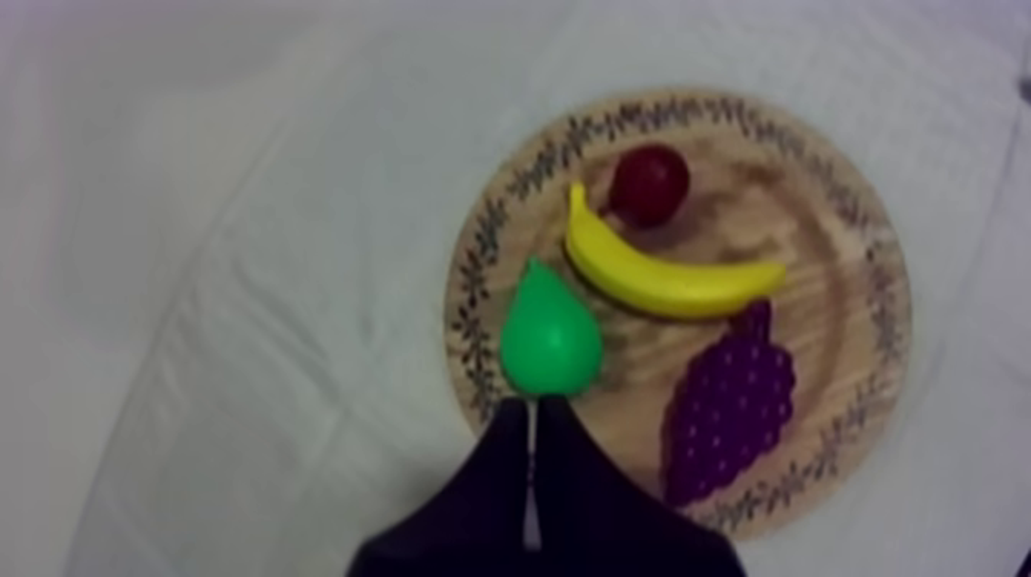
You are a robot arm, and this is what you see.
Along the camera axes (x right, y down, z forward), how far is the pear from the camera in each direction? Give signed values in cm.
(1.9, 2.9, 35.0)
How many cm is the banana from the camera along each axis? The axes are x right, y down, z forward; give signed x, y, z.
(9.4, -0.8, 36.1)
